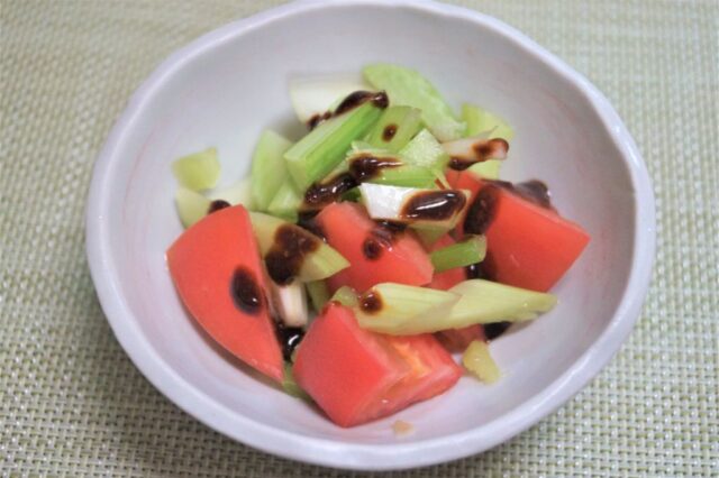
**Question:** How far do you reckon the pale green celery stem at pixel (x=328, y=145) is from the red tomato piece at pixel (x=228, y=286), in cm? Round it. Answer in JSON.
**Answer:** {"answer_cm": 5}

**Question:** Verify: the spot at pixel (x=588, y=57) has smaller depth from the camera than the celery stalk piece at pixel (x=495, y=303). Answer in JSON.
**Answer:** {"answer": false}

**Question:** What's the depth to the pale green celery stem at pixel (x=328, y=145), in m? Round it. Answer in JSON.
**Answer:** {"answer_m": 0.33}

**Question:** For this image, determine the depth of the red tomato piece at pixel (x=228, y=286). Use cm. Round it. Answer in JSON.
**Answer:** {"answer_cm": 31}

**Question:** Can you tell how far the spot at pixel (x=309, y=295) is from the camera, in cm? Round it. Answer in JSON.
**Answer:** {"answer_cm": 33}

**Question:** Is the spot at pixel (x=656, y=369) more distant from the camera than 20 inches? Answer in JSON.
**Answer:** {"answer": false}

